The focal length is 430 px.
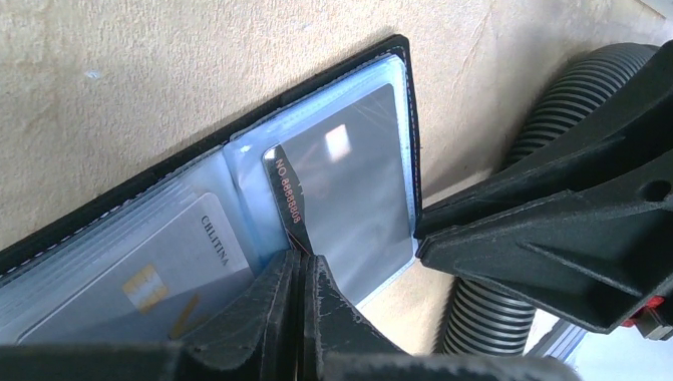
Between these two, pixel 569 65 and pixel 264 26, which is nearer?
pixel 264 26

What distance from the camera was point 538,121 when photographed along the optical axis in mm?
257

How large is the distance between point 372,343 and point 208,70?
7.9 centimetres

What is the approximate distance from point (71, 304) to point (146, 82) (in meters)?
0.05

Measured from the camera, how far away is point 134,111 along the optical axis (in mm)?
102

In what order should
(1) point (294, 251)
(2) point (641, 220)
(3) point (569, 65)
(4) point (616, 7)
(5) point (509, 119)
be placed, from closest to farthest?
(1) point (294, 251) → (2) point (641, 220) → (5) point (509, 119) → (3) point (569, 65) → (4) point (616, 7)

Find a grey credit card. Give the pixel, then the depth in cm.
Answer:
[358, 178], 15.6 cm

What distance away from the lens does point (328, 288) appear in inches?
4.16

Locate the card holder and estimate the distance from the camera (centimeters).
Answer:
(142, 182), 10.6 centimeters

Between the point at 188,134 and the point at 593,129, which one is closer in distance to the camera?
the point at 188,134

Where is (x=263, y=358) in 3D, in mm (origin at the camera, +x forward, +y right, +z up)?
(63, -11, -25)

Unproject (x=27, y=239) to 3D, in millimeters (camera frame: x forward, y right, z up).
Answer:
(93, -68, -11)

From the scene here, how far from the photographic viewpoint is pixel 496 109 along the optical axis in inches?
9.43

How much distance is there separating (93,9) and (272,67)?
0.162 feet

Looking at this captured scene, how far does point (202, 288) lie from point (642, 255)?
6.26 inches

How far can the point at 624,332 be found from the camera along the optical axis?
26.69 inches

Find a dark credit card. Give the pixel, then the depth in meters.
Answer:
[289, 194], 0.136 meters

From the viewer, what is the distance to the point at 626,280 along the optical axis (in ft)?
0.55

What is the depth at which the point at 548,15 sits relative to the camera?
24.8 cm

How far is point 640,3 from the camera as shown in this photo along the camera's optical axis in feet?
1.20
